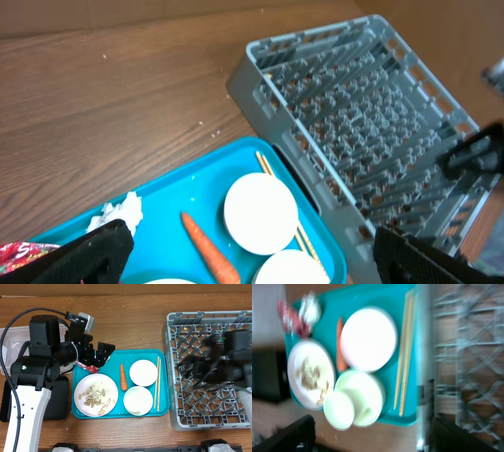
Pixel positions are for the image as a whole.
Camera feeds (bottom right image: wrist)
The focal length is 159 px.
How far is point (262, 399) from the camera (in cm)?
59.6
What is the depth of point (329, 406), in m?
0.315
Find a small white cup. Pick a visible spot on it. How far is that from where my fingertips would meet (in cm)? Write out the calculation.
Where the fingertips would meet: at (372, 423), depth ≈ 9.5 cm
Small white cup: at (338, 410), depth ≈ 30.9 cm
Forward = object depth - fingertip depth = 30.9 - 9.5 = 21.4 cm
Right of the fingertips ≈ -6.8 cm
Down from the fingertips ≈ 5.3 cm
Total distance = √(forward² + right² + down²) = √(21.4² + (-6.8)² + 5.3²) = 23.1 cm
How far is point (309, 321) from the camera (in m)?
0.418
